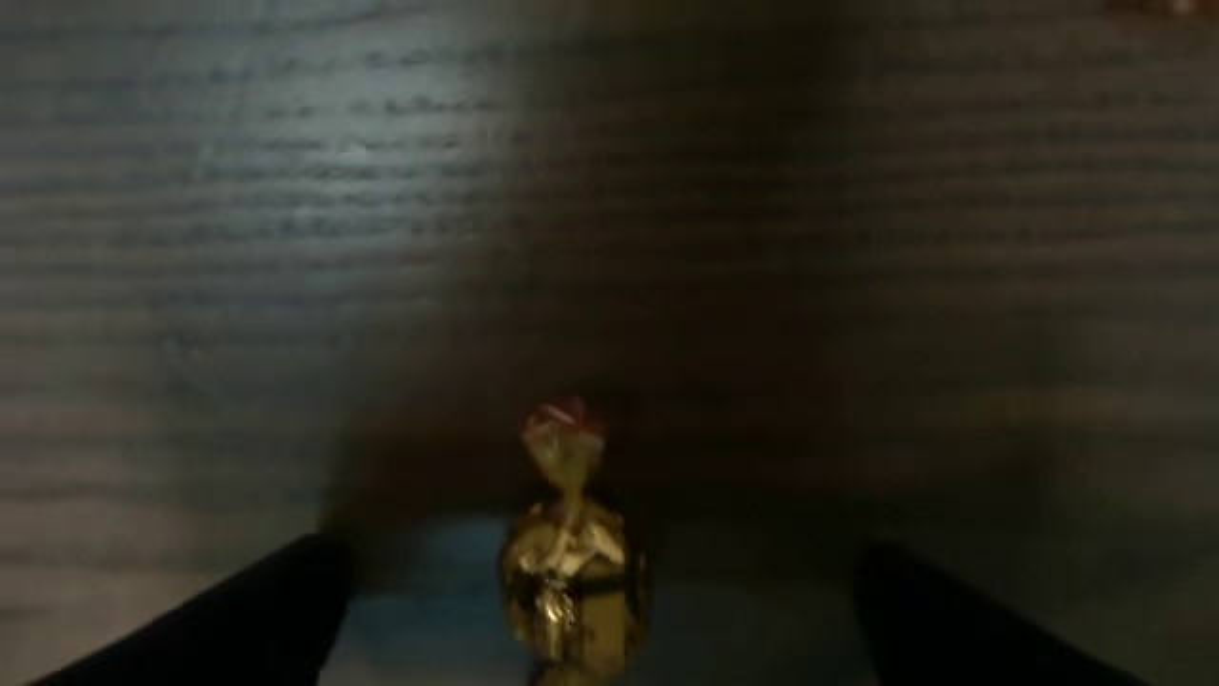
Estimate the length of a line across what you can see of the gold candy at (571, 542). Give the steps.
True span ≈ 1.6 cm
Endpoints: (505, 546), (624, 539)
Span in the image = √((624 - 505)² + (546 - 539)²) = 119 px
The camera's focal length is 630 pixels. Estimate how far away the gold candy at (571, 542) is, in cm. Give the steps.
Distance from the camera = focal length · true span / span in the image = 630 · 1.6 / 119 = 8.5 cm
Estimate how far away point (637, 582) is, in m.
0.086
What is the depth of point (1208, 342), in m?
0.087
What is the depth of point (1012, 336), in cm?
8.7
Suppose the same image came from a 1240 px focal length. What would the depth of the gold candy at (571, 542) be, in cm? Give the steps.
Distance from the camera = focal length · true span / span in the image = 1240 · 1.6 / 119 = 16.7 cm
